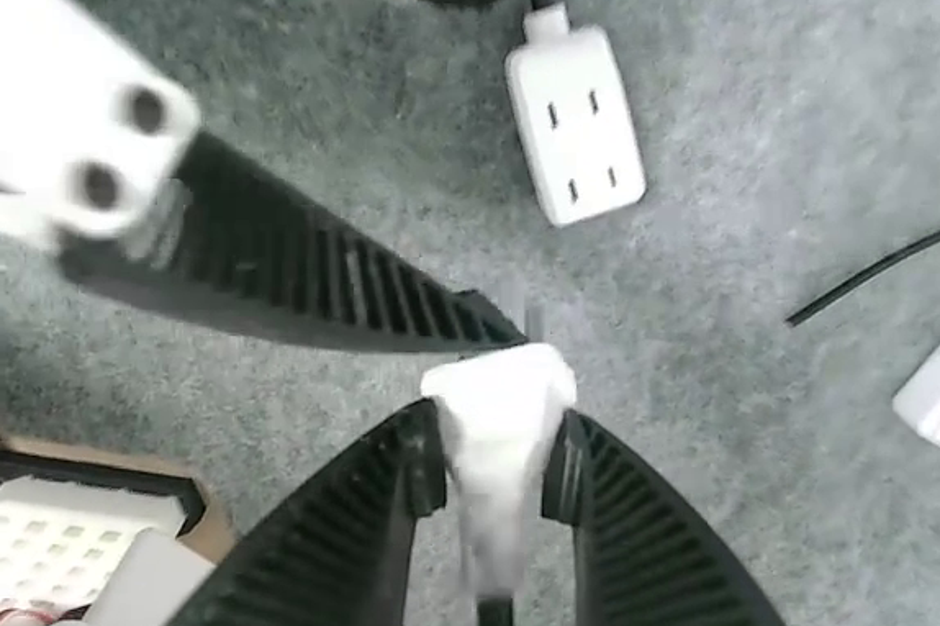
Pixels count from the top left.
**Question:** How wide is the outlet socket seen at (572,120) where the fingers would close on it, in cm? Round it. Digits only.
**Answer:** 3

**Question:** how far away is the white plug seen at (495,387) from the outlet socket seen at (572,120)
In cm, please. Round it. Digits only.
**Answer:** 11

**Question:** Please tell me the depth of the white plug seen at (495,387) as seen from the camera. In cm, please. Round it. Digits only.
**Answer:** 11

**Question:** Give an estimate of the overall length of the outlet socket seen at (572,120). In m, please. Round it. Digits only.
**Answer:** 0.06

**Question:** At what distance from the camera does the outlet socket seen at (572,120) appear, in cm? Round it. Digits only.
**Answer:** 20

